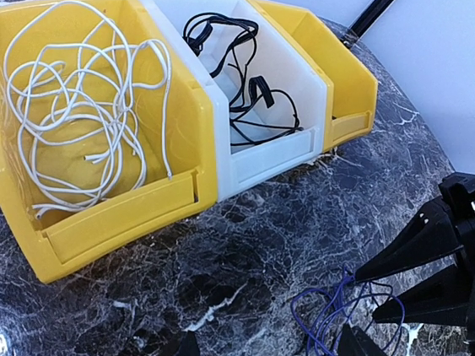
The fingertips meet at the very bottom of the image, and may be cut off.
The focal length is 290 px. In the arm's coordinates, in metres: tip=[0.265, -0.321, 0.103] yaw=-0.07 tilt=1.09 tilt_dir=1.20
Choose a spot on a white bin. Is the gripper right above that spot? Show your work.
White bin: pixel (245, 166)
Where the gripper would land: (197, 349)
Offset right in the image ≈ 0.010 m
Offset up in the image ≈ 0.117 m
Image right, in the arm's axes = (cos(yaw), sin(yaw)) = (cos(-0.07), sin(-0.07)) = (0.998, -0.070)
Image up, in the arm's axes = (-sin(yaw), cos(yaw)) = (0.070, 0.998)
Move = offset right * image right + offset up * image up = 0.010 * (0.998, -0.070) + 0.117 * (0.070, 0.998) = (0.018, 0.116) m
New position = tip + move = (0.265, -0.321) + (0.018, 0.116) = (0.283, -0.205) m
Distance to move = sqrt(0.018^2 + 0.116^2) = 0.117 m
Lined up (within 0.02 m)? 0.117 >= 0.02, so no
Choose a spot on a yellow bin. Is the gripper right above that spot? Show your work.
Yellow bin: pixel (351, 83)
Where the gripper would land: (197, 349)
Offset right in the image ≈ 0.137 m
Offset up in the image ≈ 0.284 m
Image right, in the arm's axes = (cos(yaw), sin(yaw)) = (cos(-0.07), sin(-0.07)) = (0.998, -0.070)
Image up, in the arm's axes = (-sin(yaw), cos(yaw)) = (0.070, 0.998)
Move = offset right * image right + offset up * image up = 0.137 * (0.998, -0.070) + 0.284 * (0.070, 0.998) = (0.157, 0.274) m
New position = tip + move = (0.265, -0.321) + (0.157, 0.274) = (0.422, -0.047) m
Distance to move = sqrt(0.157^2 + 0.274^2) = 0.316 m
Lined up (within 0.02 m)? 0.316 >= 0.02, so no
